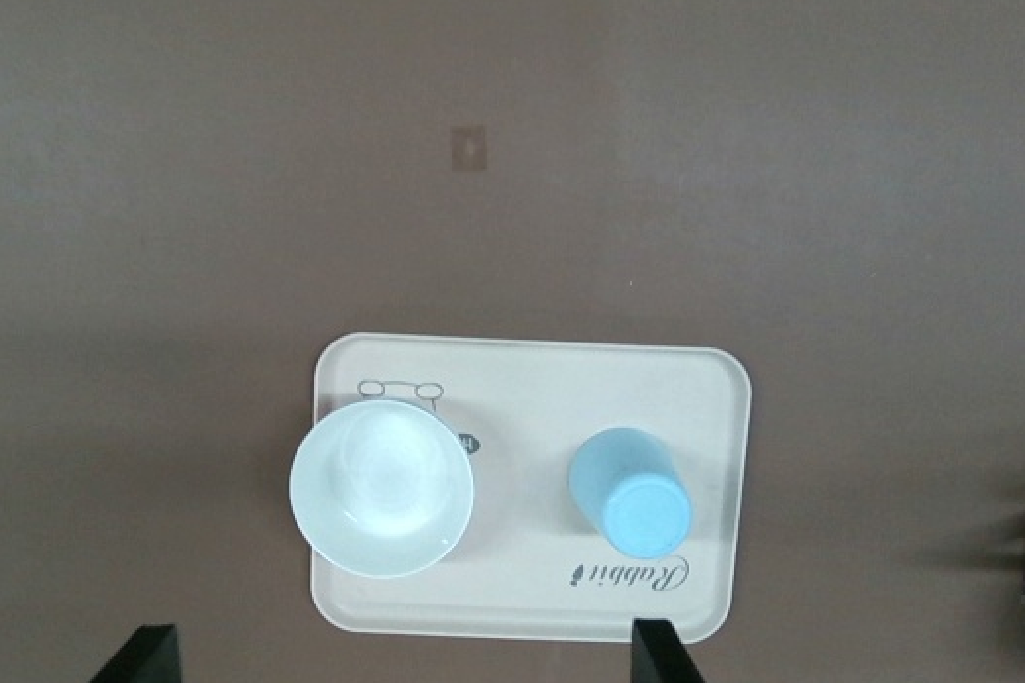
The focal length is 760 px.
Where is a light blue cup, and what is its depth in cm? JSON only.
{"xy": [629, 487], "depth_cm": 46.6}
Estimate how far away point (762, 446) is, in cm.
54.9
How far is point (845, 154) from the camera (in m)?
0.520
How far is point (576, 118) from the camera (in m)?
0.517
